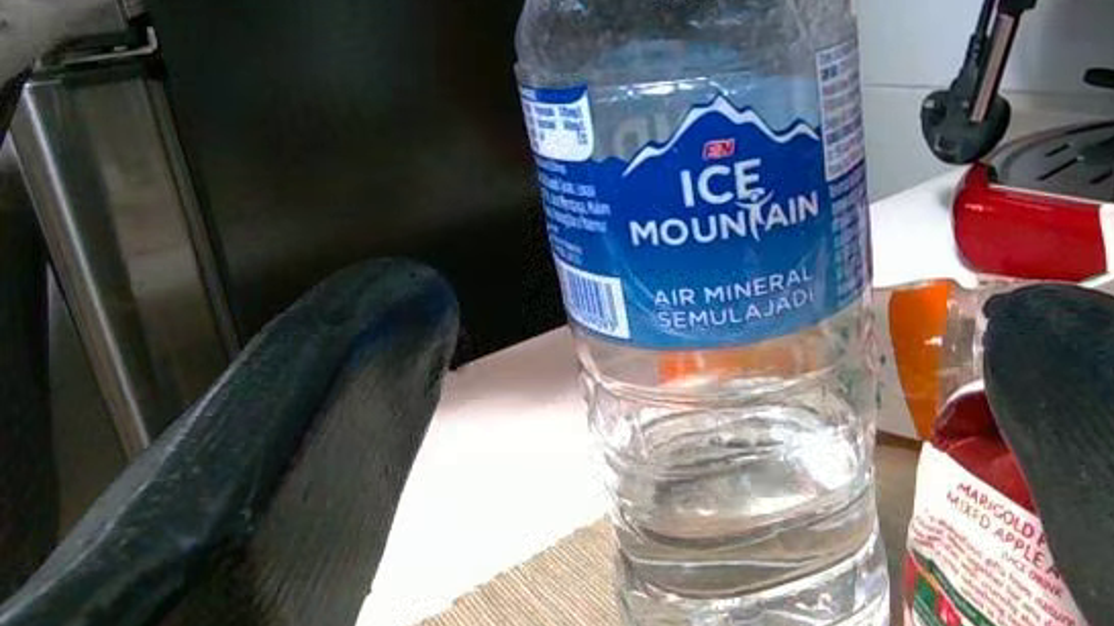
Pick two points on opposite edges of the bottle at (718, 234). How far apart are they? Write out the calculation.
Physical size: about 5.6 cm
Opposite edges: (552, 246), (867, 224)
Size in the image = sqrt((867 - 552)^2 + (246 - 224)^2) = 316 px
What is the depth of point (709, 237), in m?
0.131
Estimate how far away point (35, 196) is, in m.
0.382
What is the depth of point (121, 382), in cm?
41.2
